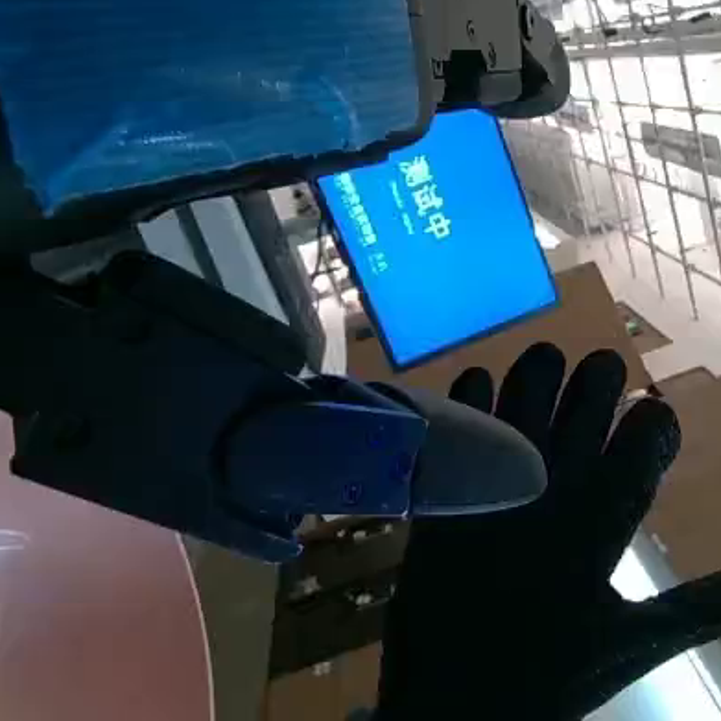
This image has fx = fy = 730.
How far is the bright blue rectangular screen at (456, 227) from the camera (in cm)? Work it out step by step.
Physical span ≈ 34.6 cm
Edges: (351, 274), (525, 198)
Span in the image = sqrt((525 - 351)^2 + (274 - 198)^2) = 190 px
Depth = focal length * physical span / span in the image = 730 * 34.6 / 190 = 132.9 cm
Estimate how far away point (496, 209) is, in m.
1.32
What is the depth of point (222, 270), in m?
1.06
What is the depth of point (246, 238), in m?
1.10
